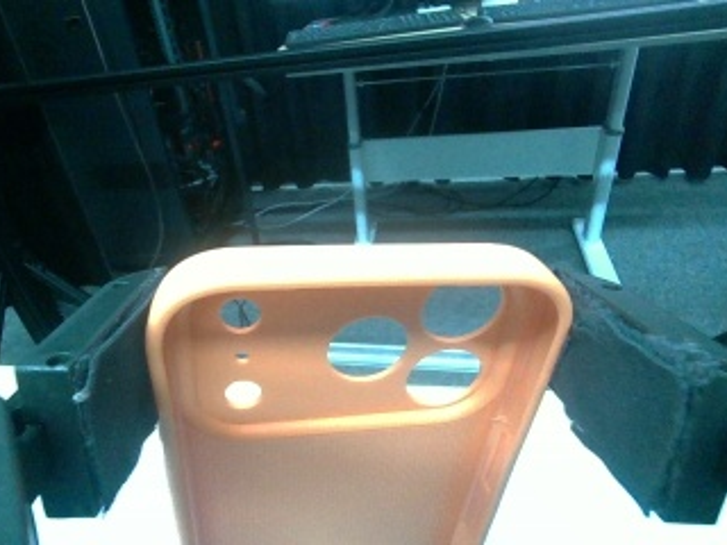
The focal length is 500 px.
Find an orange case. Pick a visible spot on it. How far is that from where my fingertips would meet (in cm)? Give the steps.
Where the fingertips would meet: at (344, 300), depth ≈ 11.2 cm
Orange case: at (335, 464), depth ≈ 9.6 cm
Forward = object depth − fingertip depth = 9.6 − 11.2 = -1.6 cm
Right of the fingertips ≈ -0.3 cm
Down from the fingertips ≈ 3.1 cm
Total distance = √(forward² + right² + down²) = √((-1.6)² + (-0.3)² + 3.1²) = 3.5 cm
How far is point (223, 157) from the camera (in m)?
1.955
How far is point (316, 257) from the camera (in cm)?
7.8
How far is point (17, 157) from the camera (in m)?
1.339
